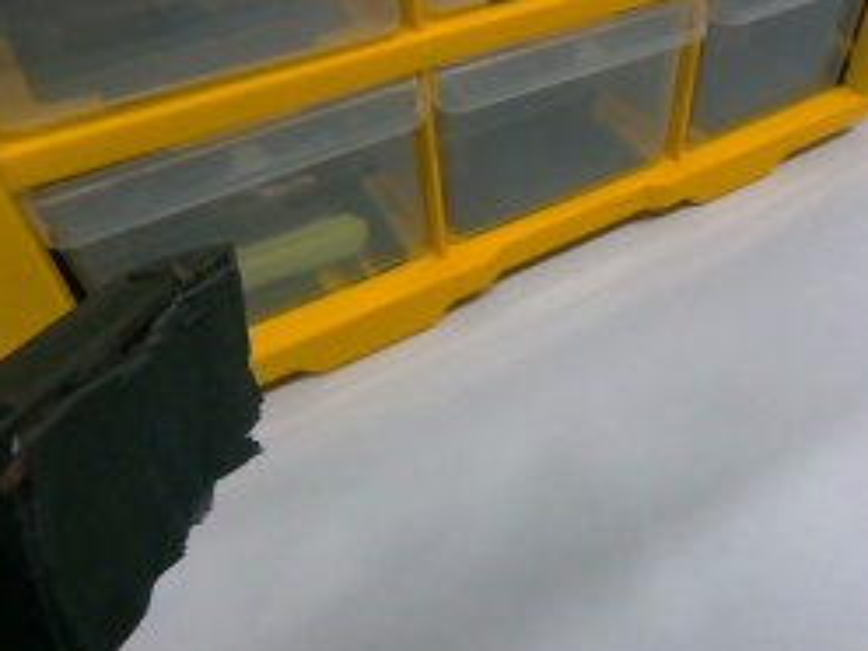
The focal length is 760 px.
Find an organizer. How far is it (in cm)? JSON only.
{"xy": [372, 54], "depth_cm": 22.9}
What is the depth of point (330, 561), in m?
0.234
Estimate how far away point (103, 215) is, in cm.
20.9
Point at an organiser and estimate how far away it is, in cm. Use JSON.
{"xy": [299, 190], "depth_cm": 24.8}
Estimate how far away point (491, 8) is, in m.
0.249
